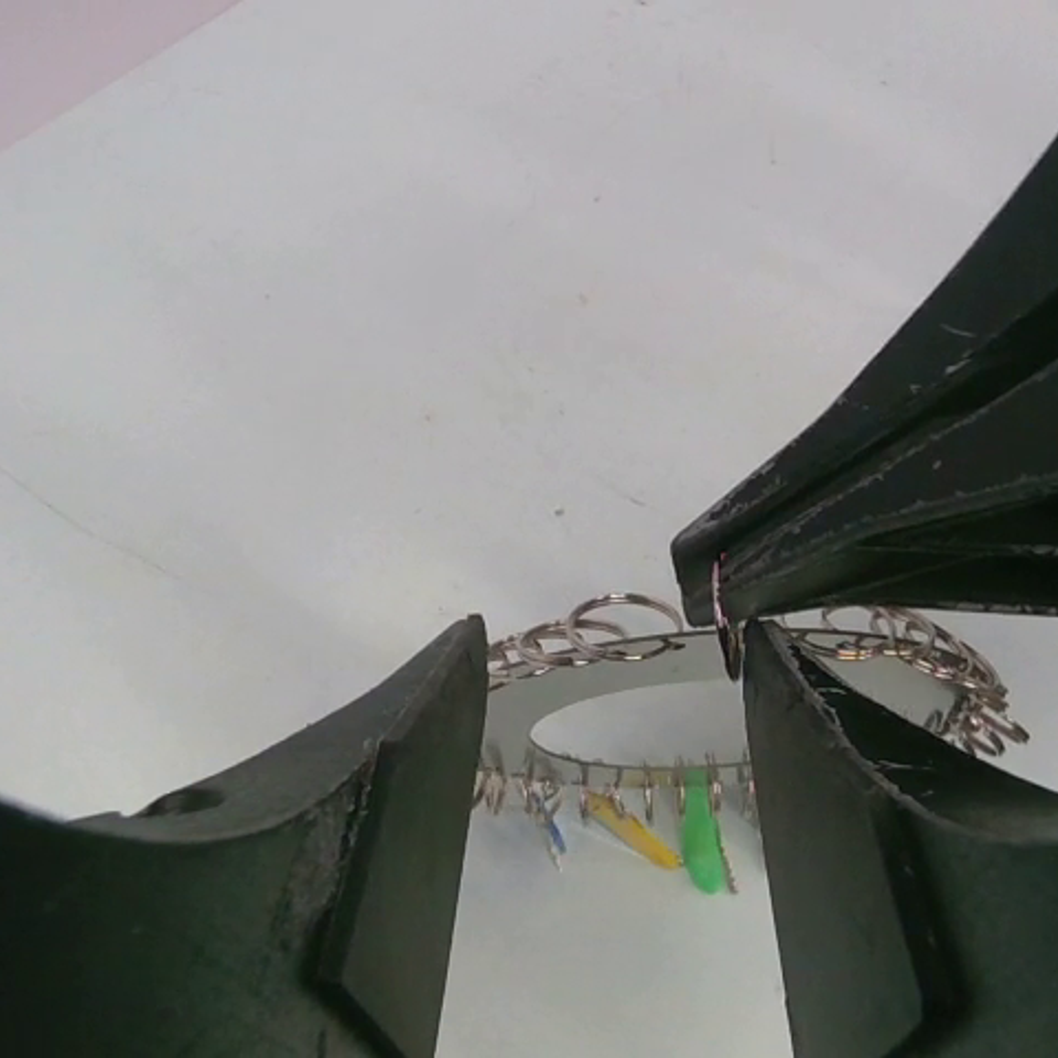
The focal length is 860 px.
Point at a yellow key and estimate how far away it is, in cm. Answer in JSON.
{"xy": [607, 810], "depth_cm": 33.3}
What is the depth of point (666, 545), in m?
0.395
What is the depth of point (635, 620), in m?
0.377
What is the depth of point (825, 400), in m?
0.433
